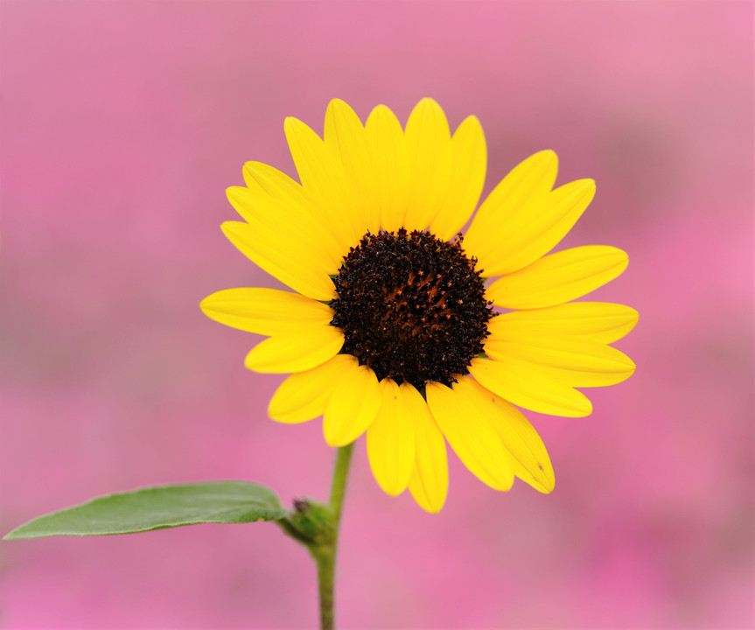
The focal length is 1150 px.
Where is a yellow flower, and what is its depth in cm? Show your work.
Pixel: (422, 298)
Opposite edges: (250, 162), (586, 414)
Size in pixels = √((586 - 250)² + (414 - 162)²) = 420 px
True size ≈ 7.5 cm
Depth = focal length · true size / size in pixels = 1150 · 7.5 / 420 = 20.5 cm
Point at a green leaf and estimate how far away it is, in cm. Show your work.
Pixel: (159, 510)
Opposite edges: (4, 536), (275, 497)
Size in pixels = √((275 - 4)² + (536 - 497)²) = 274 px
True size ≈ 5.0 cm
Depth = focal length · true size / size in pixels = 1150 · 5.0 / 274 = 21.0 cm
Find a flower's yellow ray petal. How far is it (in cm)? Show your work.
Pixel: (564, 358)
Opposite edges: (485, 342), (632, 372)
Size in pixels = √((632 - 485)² + (372 - 342)²) = 150 px
True size ≈ 2.7 cm
Depth = focal length · true size / size in pixels = 1150 · 2.7 / 150 = 20.7 cm
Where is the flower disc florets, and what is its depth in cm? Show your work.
Pixel: (411, 306)
Opposite edges: (352, 248), (467, 371)
Size in pixels = √((467 - 352)² + (371 - 248)²) = 168 px
True size ≈ 3.1 cm
Depth = focal length · true size / size in pixels = 1150 · 3.1 / 168 = 21.2 cm
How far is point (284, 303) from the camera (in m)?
0.20
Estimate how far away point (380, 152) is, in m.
0.21
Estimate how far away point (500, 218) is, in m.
0.22
